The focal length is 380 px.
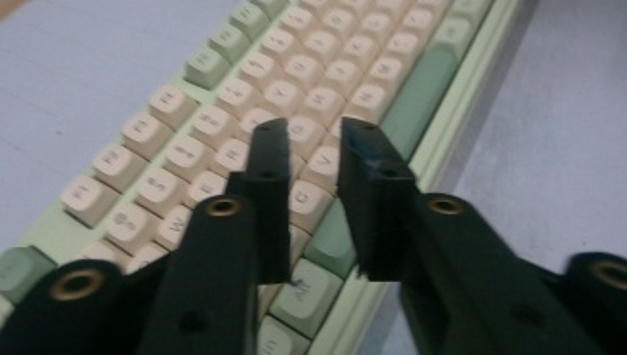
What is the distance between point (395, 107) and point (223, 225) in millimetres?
116

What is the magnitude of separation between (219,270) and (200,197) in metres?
0.096

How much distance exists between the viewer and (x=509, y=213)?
16.3 centimetres

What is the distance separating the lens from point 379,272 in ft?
0.290

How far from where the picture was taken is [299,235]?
0.140m

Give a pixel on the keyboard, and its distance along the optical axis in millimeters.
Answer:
[316,79], 184 millimeters

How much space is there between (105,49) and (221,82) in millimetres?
143

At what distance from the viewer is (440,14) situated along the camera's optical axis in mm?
195

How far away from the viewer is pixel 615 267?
0.066 meters

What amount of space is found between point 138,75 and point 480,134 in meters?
0.215

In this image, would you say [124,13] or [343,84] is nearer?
[343,84]

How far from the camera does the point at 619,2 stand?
21.8cm

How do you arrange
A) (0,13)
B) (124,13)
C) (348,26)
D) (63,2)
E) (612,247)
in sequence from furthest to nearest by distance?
1. (0,13)
2. (63,2)
3. (124,13)
4. (348,26)
5. (612,247)

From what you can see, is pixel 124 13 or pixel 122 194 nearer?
pixel 122 194

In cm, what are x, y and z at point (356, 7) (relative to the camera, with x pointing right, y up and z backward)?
(2.3, 9.0, -20.2)

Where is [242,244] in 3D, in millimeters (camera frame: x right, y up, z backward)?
(-13, -12, -67)

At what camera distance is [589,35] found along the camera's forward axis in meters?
0.209

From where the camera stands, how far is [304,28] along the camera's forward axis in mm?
196
